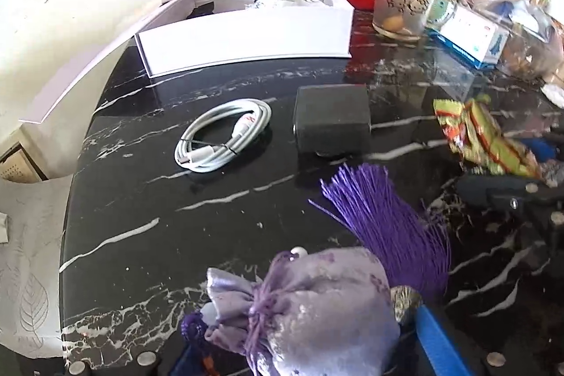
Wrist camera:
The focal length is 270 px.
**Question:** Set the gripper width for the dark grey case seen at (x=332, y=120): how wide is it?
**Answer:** 44 millimetres

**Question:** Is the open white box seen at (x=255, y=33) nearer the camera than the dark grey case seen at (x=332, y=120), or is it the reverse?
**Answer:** the dark grey case

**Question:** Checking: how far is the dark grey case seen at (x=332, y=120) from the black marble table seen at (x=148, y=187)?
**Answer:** 128 millimetres

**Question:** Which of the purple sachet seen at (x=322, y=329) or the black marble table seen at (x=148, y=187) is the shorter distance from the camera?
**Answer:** the purple sachet

